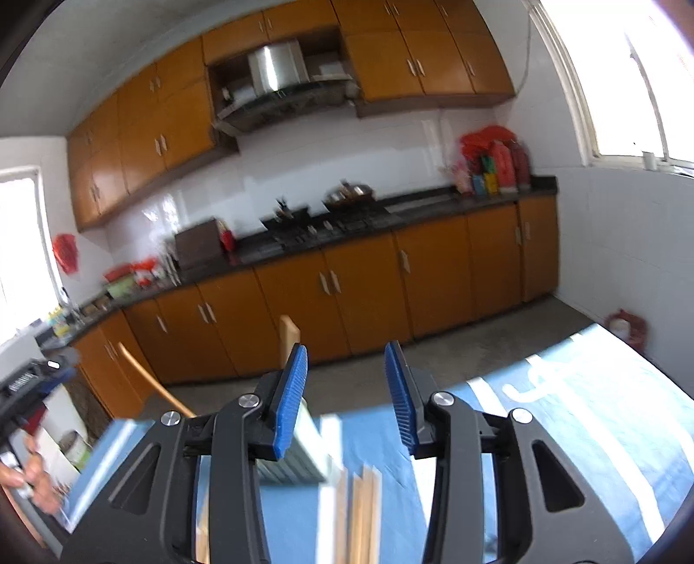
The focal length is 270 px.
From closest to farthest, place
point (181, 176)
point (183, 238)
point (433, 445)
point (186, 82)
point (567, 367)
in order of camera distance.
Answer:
point (433, 445)
point (567, 367)
point (186, 82)
point (181, 176)
point (183, 238)

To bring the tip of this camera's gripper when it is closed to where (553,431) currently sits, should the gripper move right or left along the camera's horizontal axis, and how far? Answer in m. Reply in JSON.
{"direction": "right", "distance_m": 0.299}

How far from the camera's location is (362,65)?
1208 millimetres

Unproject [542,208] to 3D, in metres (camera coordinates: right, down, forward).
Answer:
(1.220, -0.455, 1.300)

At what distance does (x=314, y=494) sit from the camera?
281 millimetres

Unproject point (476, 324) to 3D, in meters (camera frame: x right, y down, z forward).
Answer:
(0.843, 0.277, 1.579)

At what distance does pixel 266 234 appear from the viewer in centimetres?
186.2

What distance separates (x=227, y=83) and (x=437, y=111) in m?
1.603

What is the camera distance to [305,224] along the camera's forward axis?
1.591 meters

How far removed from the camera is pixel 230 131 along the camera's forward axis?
143.4 cm

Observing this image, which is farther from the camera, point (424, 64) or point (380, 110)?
point (380, 110)

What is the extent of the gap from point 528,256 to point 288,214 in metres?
1.474

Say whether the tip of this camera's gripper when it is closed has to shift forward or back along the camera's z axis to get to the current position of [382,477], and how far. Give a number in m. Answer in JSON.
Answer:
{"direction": "forward", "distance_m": 0.163}

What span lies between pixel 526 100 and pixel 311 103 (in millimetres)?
1460

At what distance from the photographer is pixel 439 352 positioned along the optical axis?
145.6cm

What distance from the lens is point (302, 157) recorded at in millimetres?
1717

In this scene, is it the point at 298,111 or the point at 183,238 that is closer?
the point at 298,111

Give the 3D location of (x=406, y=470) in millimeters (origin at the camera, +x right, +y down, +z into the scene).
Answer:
(81, 257, 293)

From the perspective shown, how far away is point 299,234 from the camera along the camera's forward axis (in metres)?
1.541

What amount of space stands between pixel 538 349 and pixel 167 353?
7.715ft

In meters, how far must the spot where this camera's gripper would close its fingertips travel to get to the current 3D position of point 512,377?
0.415

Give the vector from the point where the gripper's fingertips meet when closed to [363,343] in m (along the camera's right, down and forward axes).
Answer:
(0.099, 0.328, 1.420)

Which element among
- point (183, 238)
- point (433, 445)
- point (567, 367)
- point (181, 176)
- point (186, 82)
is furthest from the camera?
point (183, 238)

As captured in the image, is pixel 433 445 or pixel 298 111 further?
pixel 298 111

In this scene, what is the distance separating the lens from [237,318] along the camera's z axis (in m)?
1.455

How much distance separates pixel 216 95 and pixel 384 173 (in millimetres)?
1310

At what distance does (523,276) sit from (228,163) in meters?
2.181
